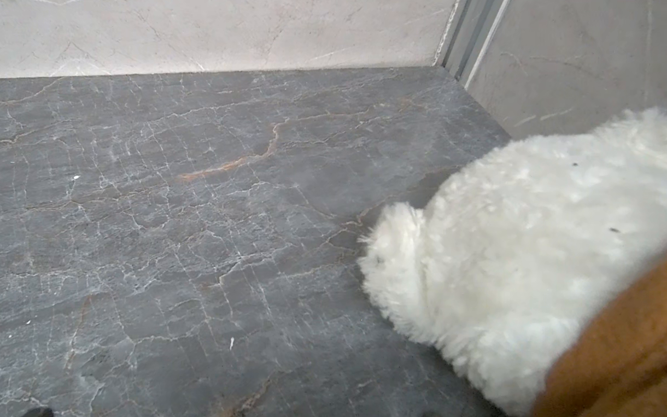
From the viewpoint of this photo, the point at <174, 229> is 9.0 inches away.
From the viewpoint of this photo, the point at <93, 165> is 10.0 inches away.
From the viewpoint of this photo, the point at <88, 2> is 13.1 inches away.
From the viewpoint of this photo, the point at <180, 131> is 11.9 inches away.
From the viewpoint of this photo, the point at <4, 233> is 7.7 inches away.
